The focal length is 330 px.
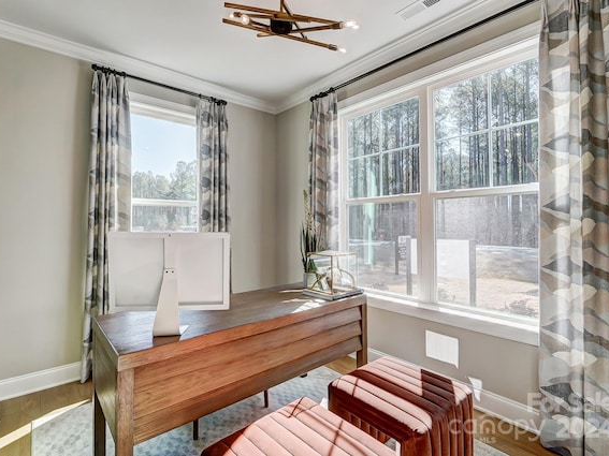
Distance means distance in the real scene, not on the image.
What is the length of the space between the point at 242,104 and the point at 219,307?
3.00m

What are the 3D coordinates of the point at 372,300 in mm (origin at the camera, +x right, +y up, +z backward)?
(614, -667, -3006)

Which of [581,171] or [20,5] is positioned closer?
[581,171]

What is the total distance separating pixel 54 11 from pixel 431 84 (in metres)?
2.86

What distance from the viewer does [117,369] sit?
115 cm

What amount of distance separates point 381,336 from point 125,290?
7.44 feet

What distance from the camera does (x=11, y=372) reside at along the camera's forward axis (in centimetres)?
244

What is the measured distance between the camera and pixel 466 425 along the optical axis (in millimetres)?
1489

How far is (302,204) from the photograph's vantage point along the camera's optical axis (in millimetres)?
3812

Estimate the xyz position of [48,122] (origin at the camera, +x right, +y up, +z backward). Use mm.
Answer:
(-2097, 863, -2609)

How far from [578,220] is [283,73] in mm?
2718

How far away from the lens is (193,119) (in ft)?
11.4

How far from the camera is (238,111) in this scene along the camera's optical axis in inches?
151

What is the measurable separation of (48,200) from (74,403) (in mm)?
1596

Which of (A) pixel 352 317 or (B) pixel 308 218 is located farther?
(B) pixel 308 218

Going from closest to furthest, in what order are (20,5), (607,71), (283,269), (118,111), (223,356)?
(223,356) < (607,71) < (20,5) < (118,111) < (283,269)

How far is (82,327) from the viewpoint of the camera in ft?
8.94

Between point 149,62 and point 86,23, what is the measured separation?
64cm

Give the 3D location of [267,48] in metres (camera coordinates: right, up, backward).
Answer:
(-0.32, 1.56, -2.83)

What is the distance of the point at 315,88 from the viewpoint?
356 centimetres

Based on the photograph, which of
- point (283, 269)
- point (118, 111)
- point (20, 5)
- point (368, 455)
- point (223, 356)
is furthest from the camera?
point (283, 269)

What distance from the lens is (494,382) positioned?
7.38 ft

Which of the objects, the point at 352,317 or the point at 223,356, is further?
the point at 352,317
